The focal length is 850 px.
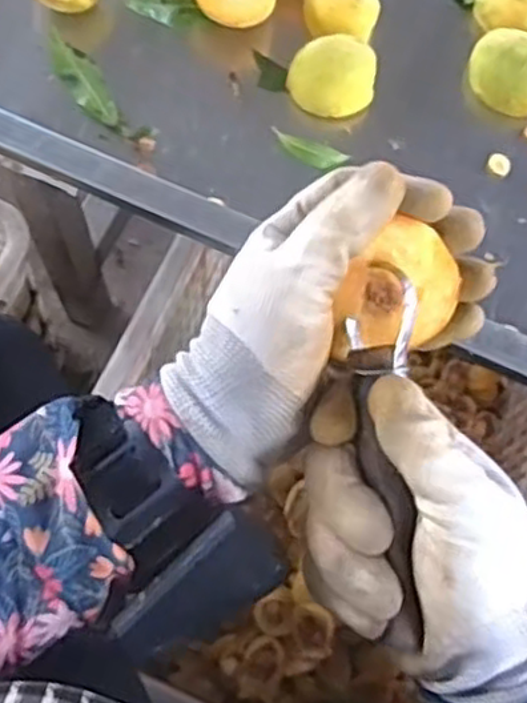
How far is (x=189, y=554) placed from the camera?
33.4 centimetres

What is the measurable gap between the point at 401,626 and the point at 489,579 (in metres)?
0.041

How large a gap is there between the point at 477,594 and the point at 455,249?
0.428ft

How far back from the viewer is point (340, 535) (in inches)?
12.88

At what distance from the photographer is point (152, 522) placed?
0.340m

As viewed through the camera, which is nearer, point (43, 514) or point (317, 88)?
point (43, 514)

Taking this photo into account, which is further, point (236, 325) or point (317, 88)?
point (317, 88)

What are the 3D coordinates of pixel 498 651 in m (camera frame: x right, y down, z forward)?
(0.085, 0.109, 0.321)

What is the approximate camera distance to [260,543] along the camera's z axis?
12.96 inches

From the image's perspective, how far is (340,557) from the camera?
32.9cm

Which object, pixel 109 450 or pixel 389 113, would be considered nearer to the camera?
pixel 109 450

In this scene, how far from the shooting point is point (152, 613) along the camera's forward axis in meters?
0.335

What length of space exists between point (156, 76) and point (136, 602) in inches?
15.42

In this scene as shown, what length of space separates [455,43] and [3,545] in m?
0.477

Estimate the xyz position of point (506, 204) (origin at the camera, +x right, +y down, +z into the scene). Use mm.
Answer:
(160, -98, 565)

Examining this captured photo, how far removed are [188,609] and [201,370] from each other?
0.092m

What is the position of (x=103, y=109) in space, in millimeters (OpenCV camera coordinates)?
(-110, -166, 567)

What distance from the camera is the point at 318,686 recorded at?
2.046ft

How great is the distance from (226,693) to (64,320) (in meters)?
0.447

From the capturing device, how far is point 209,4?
0.576m

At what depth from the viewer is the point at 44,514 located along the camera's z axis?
324 mm
